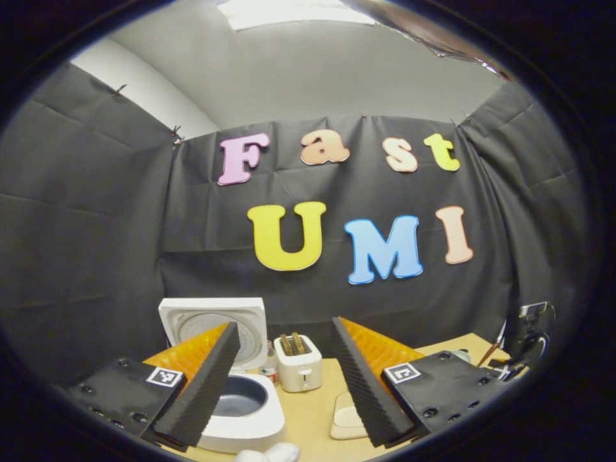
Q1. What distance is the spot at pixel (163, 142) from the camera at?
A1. 98.7 cm

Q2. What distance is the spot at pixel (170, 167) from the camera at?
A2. 107.0 cm

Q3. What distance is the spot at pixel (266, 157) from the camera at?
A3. 106.5 cm

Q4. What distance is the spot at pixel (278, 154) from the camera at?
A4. 106.6 cm

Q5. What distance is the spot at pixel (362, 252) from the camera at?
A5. 91.4 cm

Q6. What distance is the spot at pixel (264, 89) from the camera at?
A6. 201.9 cm

